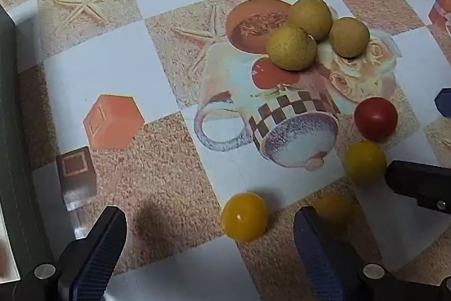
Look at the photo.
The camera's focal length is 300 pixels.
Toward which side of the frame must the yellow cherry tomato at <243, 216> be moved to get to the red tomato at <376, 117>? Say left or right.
right
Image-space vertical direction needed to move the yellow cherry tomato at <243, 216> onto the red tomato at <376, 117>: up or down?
up
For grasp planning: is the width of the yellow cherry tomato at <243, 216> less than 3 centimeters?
yes
